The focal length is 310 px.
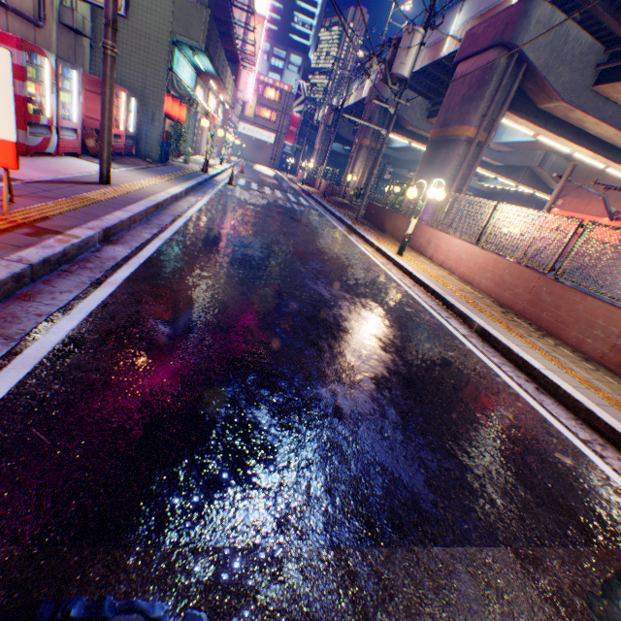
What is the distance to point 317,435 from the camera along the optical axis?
92.8 inches

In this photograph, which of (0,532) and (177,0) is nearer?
(0,532)

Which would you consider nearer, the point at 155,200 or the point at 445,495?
the point at 445,495

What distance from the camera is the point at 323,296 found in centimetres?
511

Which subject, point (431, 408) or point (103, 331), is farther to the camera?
point (431, 408)

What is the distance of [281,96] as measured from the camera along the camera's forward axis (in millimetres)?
51219

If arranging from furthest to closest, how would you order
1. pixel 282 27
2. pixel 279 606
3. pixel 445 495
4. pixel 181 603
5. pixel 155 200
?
pixel 282 27 → pixel 155 200 → pixel 445 495 → pixel 279 606 → pixel 181 603

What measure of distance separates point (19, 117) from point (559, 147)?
21073 millimetres

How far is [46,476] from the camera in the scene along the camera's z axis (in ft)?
5.12

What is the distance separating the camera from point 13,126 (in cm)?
349

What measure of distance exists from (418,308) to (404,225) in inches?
311

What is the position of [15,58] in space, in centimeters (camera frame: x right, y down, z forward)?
(-558, -475, 586)

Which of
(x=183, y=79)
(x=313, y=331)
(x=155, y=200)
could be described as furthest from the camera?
(x=183, y=79)

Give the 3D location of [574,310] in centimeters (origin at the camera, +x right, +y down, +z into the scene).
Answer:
(512, 1, 601)

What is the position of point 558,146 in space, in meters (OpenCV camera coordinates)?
(12.46, -8.26, 15.60)

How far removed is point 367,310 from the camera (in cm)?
516

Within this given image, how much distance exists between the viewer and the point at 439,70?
19.8m

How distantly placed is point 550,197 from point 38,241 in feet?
39.3

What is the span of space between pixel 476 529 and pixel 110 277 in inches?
163

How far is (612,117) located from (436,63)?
991cm

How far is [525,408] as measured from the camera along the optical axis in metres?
3.74

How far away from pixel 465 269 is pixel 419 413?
289 inches

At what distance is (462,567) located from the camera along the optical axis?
1789mm
